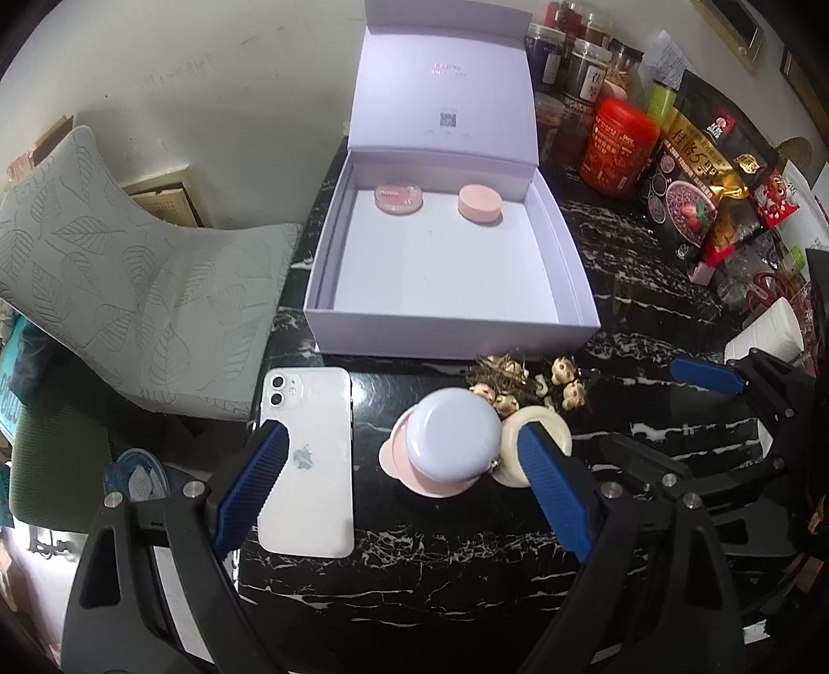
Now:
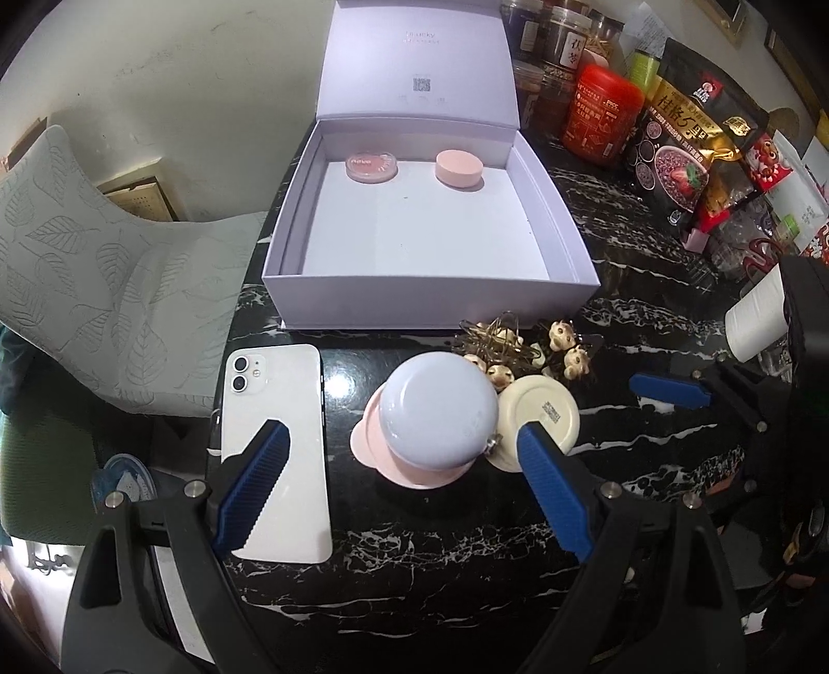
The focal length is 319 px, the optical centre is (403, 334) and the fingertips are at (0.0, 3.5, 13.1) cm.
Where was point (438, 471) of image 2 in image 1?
[449, 483]
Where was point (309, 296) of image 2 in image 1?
[342, 328]
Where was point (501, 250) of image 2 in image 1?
[515, 289]
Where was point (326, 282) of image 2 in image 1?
[358, 318]
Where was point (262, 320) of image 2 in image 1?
[297, 342]
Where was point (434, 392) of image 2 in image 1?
[451, 420]
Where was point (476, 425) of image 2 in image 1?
[483, 448]
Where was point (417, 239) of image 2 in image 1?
[439, 274]
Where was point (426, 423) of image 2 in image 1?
[442, 444]
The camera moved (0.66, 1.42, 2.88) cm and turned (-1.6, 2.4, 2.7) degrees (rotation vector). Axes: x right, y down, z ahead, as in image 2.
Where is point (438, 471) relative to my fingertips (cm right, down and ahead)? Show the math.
Same point in image 1: (449, 483)
Lens distortion: small
With the camera's turn undone = (449, 483) rotated by (1.6, -2.4, -2.7) degrees = (442, 470)
Shift in x = 442 - 438 = 4 px, too small to triangulate
Estimated depth ≈ 11.4 cm
Right of the camera ≈ 1.3 cm
Down from the camera ≈ 5.3 cm
Offset = (right, down, depth) - fingertips = (1.3, 5.3, 11.4) - (0.0, 3.5, 13.1) = (1.3, 1.8, -1.7) cm
Between the fingers? maybe
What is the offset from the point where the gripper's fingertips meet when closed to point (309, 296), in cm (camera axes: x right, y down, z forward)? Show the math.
Same point in image 1: (342, 328)
Lens distortion: small
With the camera's turn undone = (342, 328) rotated by (1.6, -2.4, -2.7) degrees = (328, 322)
Shift in y = 322 - 296 = 26 px
Pixels from centre = 322 - 334 = -12 px
Depth = (focal length · move down - pixels from centre · move ahead) / shift = (319 · 1.42 - (-12) · 2.88) / 26 = (452.98 - (-34.56)) / 26 = 487.54 / 26 = 18.8 cm
Right of the camera ≈ -5.7 cm
Down from the camera ≈ -2.3 cm
Offset = (right, down, depth) - fingertips = (-5.7, -2.3, 18.8) - (0.0, 3.5, 13.1) = (-5.7, -5.8, 5.7) cm
Between the fingers? no
